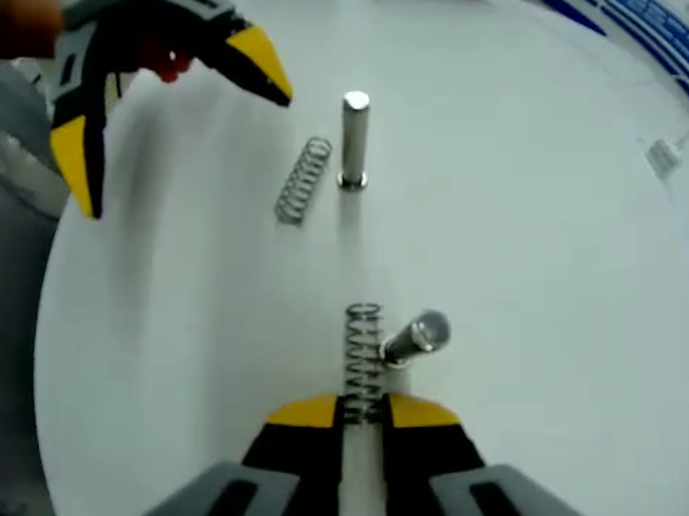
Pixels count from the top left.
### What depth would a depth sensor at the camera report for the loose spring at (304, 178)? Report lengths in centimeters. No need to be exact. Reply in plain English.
The depth is 17 centimeters.

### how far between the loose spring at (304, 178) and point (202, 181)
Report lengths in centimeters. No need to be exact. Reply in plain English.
7 centimeters or so.

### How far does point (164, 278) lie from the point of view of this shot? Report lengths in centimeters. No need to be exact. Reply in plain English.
14 centimeters.

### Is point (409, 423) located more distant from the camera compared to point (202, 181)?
no

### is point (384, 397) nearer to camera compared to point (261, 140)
yes

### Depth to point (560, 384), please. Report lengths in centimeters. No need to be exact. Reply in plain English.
Depth: 12 centimeters.

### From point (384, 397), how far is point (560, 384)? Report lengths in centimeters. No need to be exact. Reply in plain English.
About 10 centimeters, straight-line.

